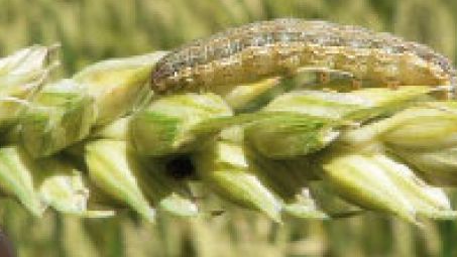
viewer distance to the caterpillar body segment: 142 mm.
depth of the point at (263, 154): 132 mm.
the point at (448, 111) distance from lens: 125 mm.
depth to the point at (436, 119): 126 mm.
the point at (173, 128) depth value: 131 mm.
